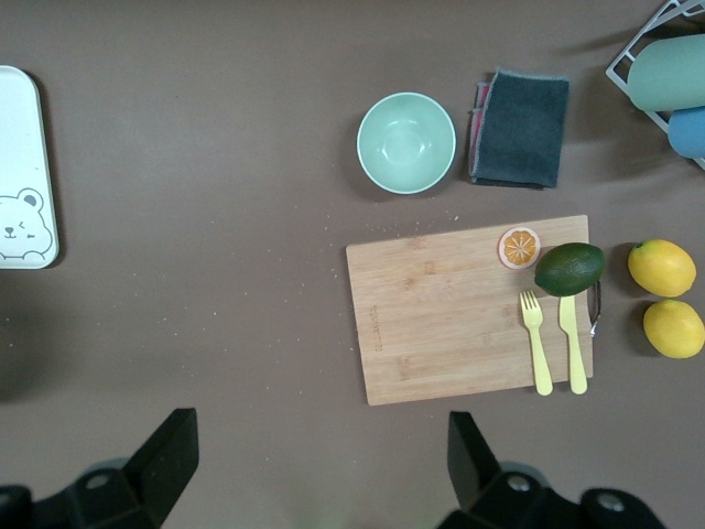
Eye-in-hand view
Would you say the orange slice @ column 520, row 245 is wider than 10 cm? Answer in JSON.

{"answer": false}

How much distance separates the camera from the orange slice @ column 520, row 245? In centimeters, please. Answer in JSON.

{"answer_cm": 57.2}

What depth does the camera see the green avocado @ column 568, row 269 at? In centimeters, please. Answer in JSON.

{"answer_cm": 52.2}

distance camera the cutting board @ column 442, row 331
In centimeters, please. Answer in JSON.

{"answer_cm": 59.7}

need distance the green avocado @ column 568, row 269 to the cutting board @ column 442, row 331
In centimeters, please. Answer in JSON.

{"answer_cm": 18.2}

